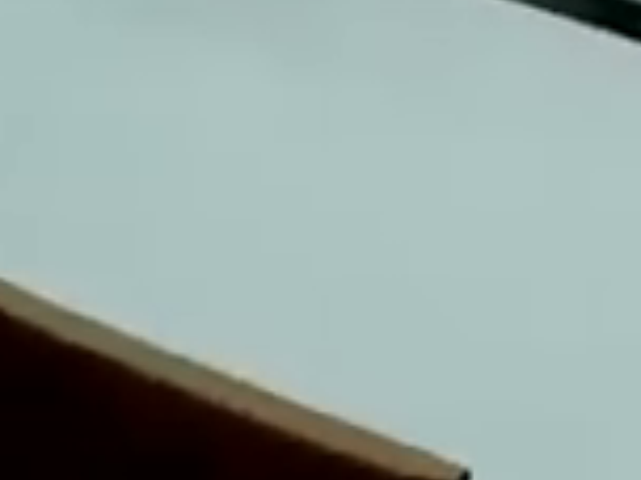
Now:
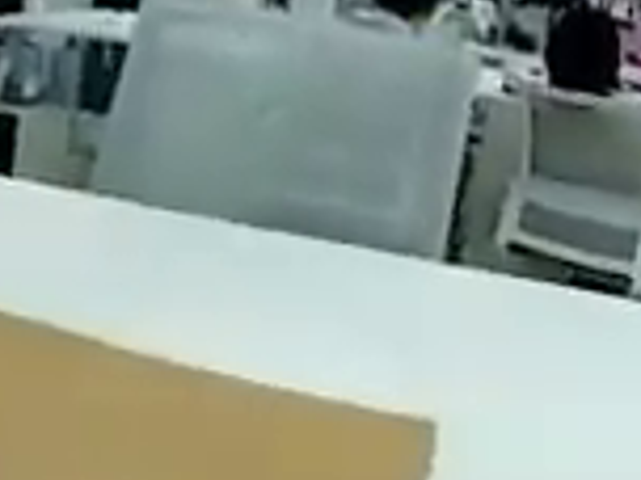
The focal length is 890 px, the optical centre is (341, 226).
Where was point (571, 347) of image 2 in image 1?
[617, 119]
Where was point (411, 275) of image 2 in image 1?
[433, 5]
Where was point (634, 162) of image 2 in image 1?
out of view
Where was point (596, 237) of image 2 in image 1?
out of view
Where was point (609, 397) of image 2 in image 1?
out of view
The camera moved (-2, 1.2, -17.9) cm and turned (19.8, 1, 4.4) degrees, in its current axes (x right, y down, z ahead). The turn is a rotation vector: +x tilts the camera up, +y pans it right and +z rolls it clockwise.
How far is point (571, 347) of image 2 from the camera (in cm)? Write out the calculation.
Same point in image 1: (617, 119)
Lens distortion: too large to triangulate
Estimated depth ≈ 80.2 cm
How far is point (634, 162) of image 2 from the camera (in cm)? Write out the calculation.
Same point in image 1: out of view, so can't triangulate
Estimated depth ≈ 234.5 cm
